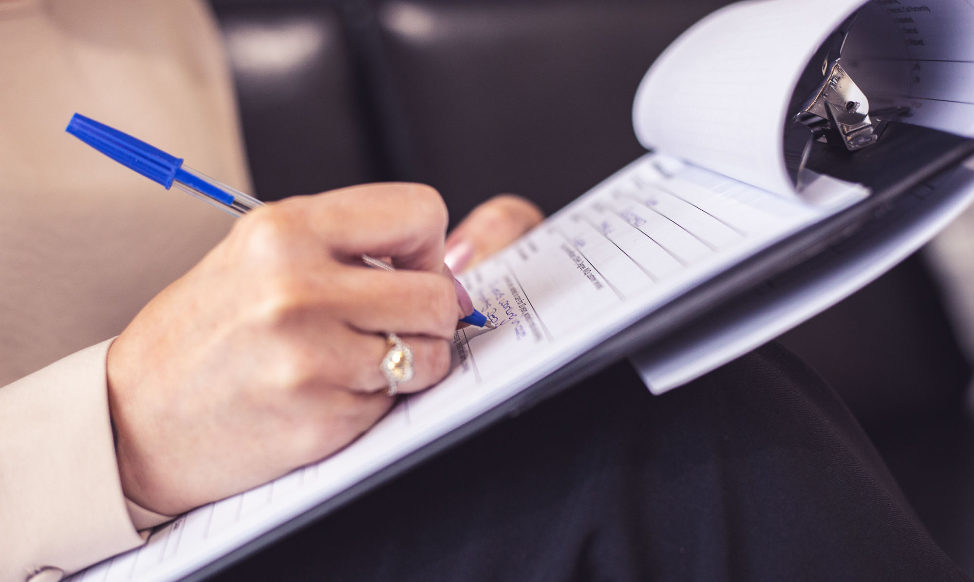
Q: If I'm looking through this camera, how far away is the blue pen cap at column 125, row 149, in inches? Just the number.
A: 8.2
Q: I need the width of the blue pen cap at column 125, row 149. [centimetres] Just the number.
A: 0.9
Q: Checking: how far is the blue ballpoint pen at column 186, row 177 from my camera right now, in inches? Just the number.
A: 8.2
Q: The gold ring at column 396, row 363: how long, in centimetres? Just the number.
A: 1.7
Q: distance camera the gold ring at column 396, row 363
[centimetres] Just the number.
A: 18.6
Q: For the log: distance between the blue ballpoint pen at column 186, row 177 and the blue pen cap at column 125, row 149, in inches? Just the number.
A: 0.8
